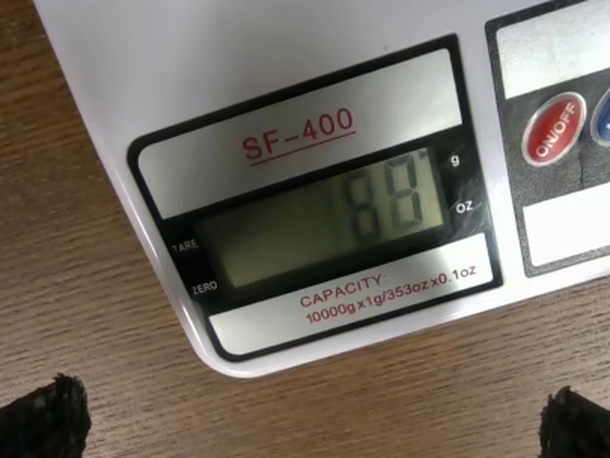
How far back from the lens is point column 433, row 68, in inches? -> Point column 433, row 68 lies at roughly 3.7 in from the camera.
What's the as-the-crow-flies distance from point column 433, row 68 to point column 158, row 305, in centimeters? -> Measured in 3D, the distance from point column 433, row 68 to point column 158, row 305 is 8.9 cm.
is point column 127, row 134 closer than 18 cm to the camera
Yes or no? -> yes
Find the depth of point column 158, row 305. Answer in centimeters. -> The camera is separated from point column 158, row 305 by 13.0 cm.
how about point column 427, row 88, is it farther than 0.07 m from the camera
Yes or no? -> yes
